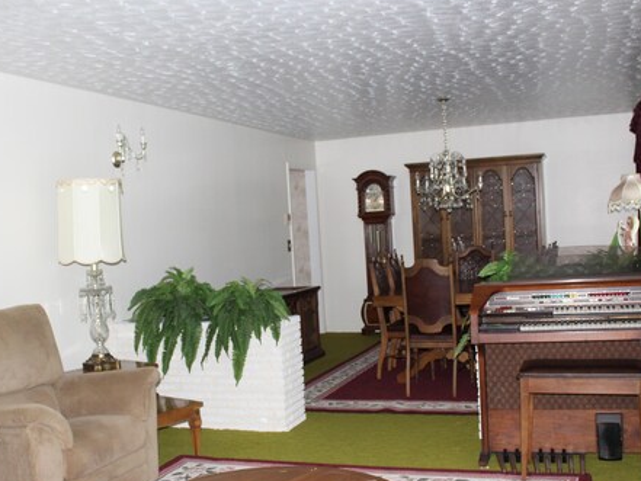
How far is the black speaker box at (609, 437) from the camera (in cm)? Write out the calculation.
Endpoints: (609, 412), (608, 461)
Real size: about 24.7 cm
Size in the image = sqrt((609 - 608)^2 + (461 - 412)^2) = 49 px
Focal length: about 800 px
Distance from the camera = focal length * real size / size in the image = 800 * 24.7 / 49 = 403.3 cm
